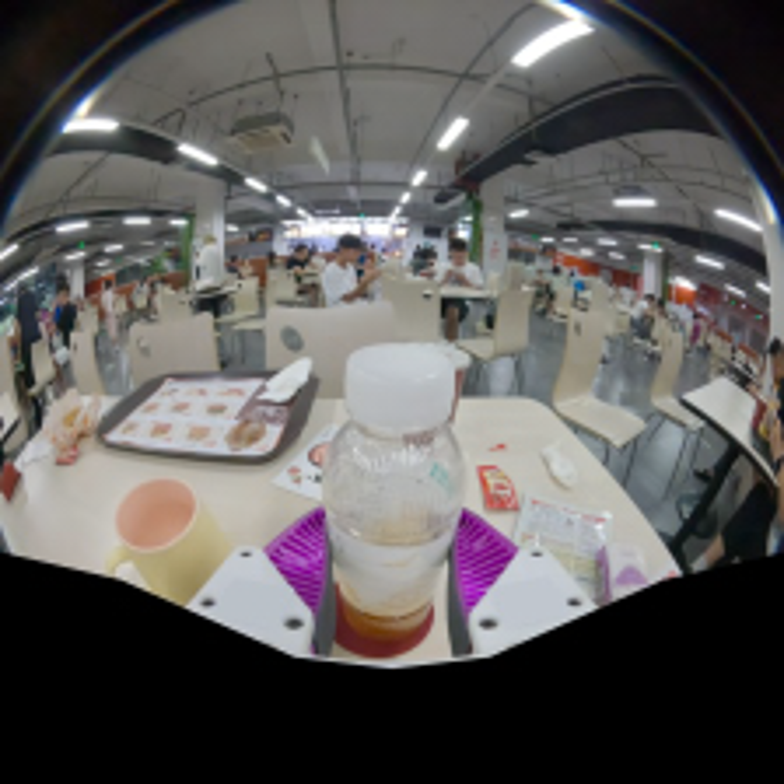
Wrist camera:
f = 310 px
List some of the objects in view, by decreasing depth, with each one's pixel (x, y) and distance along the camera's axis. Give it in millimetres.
beige chair: [561, 309]; 4301 mm
beige chair: [509, 337]; 1826 mm
beige chair: [173, 306]; 1796 mm
beige chair: [418, 302]; 1683 mm
beige chair: [572, 393]; 1289 mm
beige chair: [327, 337]; 772 mm
beige chair: [166, 348]; 709 mm
crumpled white napkin: [292, 379]; 537 mm
dark serving tray: [302, 404]; 458 mm
crumpled white napkin: [558, 463]; 375 mm
red sauce packet: [498, 491]; 336 mm
yellow mug: [162, 526]; 191 mm

